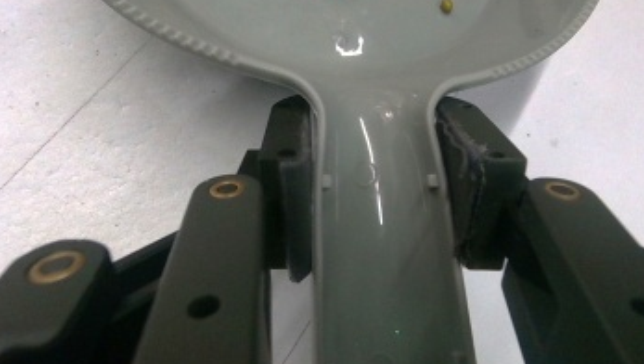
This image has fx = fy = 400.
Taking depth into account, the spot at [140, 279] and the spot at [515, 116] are 13 cm apart.
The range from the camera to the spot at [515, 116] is 14 cm.
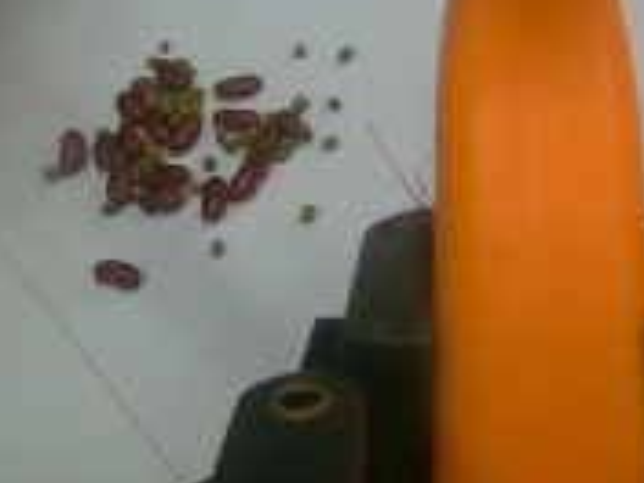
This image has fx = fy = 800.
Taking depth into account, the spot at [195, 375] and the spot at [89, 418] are 3 cm apart.
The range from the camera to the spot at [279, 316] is 23 cm.
